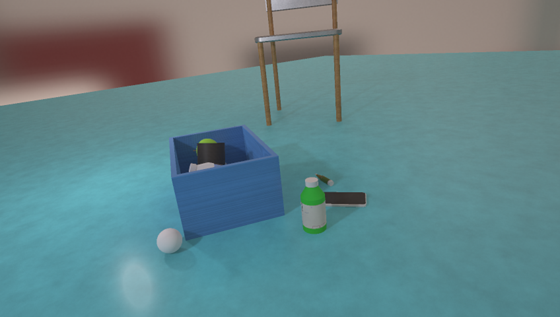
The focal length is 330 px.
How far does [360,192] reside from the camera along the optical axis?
3.098ft

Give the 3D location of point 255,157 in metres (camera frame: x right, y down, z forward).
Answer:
(-0.078, -0.003, 1.039)

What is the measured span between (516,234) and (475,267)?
16.6cm

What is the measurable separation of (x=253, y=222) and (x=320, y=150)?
0.58m

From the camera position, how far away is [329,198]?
92.8cm

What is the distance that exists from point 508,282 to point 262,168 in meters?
0.54

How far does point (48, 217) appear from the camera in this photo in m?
1.00

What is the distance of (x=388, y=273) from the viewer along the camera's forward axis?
637 millimetres

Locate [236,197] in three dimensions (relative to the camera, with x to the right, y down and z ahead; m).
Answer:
(-0.109, 0.096, 0.819)

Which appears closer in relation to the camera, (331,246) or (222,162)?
(331,246)

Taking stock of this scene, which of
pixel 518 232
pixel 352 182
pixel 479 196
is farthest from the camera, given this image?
pixel 352 182

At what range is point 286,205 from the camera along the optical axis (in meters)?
0.93

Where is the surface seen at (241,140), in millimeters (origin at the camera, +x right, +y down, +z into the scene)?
(-137, -64, 1164)

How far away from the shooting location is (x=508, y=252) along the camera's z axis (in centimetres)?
65.9

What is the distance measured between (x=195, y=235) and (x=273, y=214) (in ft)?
0.67

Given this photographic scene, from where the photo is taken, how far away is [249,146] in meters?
1.08

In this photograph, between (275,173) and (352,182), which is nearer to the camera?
(275,173)

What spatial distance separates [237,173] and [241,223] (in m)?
0.14

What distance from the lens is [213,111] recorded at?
2319 mm

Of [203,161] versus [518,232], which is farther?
[203,161]

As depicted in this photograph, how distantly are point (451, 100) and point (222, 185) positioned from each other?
5.553 ft

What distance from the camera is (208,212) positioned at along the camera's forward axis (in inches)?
31.81

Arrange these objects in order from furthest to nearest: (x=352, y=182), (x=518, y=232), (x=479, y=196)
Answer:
(x=352, y=182) > (x=479, y=196) > (x=518, y=232)
